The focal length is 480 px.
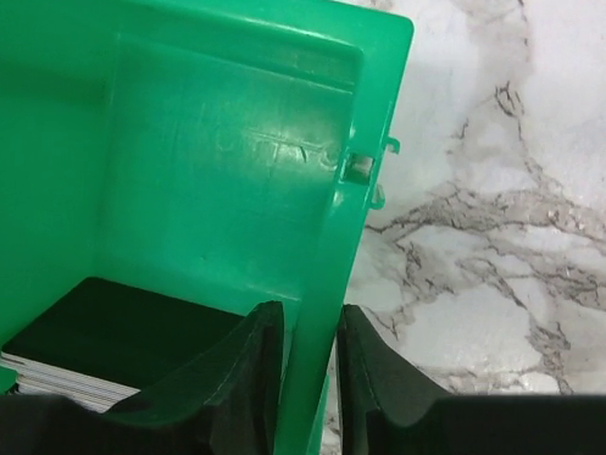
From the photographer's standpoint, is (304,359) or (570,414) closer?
(570,414)

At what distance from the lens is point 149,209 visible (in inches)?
7.83

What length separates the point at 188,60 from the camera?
0.607 feet

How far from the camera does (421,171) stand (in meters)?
0.19

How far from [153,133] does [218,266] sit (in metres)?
0.06

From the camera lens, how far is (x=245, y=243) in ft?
0.64

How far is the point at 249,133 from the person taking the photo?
0.19 m

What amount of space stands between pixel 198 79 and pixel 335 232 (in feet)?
0.33

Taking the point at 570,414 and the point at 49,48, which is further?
the point at 49,48

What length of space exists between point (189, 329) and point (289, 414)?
0.07 m

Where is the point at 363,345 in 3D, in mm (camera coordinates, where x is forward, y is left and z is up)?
(102, -13, -26)

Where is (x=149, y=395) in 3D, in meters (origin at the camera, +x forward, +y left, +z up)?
(0.077, 0.025, -0.027)

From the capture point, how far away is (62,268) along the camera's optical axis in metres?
0.19

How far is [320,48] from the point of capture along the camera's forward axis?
11.8cm

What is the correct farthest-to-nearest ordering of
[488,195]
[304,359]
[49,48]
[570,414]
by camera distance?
1. [488,195]
2. [49,48]
3. [304,359]
4. [570,414]

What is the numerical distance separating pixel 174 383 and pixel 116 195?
135mm

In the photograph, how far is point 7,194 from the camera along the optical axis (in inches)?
6.48

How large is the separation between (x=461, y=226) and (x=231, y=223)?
0.303ft

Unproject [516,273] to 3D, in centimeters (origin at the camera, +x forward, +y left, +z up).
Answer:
(18.9, -8.7, -1.9)

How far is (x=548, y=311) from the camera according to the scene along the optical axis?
7.45 inches

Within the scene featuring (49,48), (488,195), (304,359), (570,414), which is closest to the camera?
(570,414)

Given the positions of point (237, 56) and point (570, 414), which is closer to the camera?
point (570, 414)
